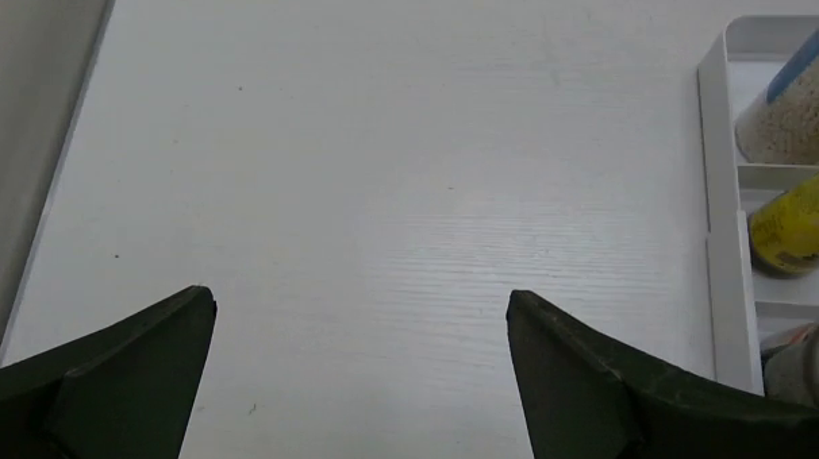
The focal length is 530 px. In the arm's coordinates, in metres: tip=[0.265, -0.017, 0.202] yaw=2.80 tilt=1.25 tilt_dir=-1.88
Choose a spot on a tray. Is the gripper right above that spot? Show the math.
Tray: at (754, 304)
Spot straight below the gripper: (402, 377)
Gap right in the picture ≈ 0.186 m
Gap up in the picture ≈ 0.029 m
Picture right, in the arm's axes = (cos(yaw), sin(yaw)) = (cos(2.80), sin(2.80)) = (-0.942, 0.335)
Picture up, in the arm's axes = (-sin(yaw), cos(yaw)) = (-0.335, -0.942)
Move = gap right × picture right + gap up × picture up = 0.186 × (-0.942, 0.335) + 0.029 × (-0.335, -0.942) = (-0.185, 0.035) m
Target = tip + move = (0.265, -0.017) + (-0.185, 0.035) = (0.080, 0.018) m
Length of the move = √((-0.185)² + 0.035²) = 0.188 m
Lined up (within 0.02 m)? 0.188 ≥ 0.02, so no
